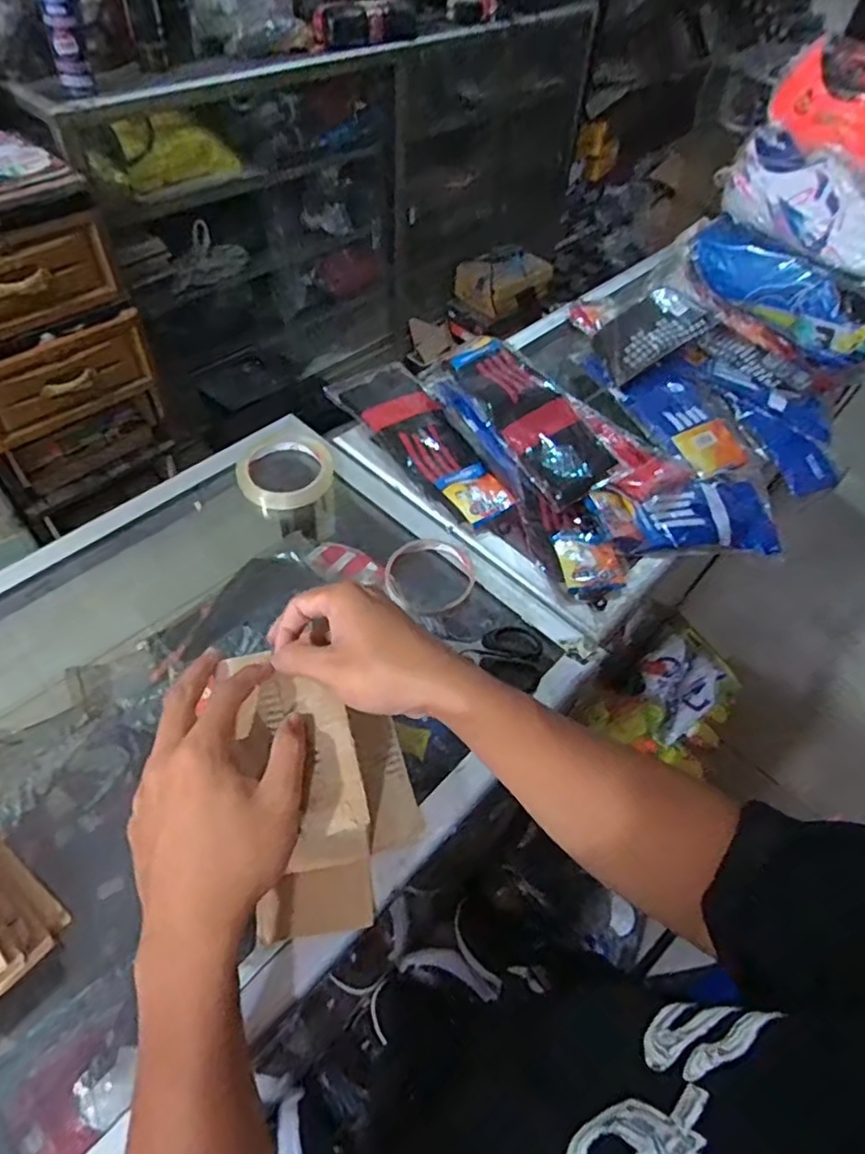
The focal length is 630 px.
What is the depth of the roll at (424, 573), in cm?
59.9
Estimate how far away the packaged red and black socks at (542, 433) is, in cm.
70.7
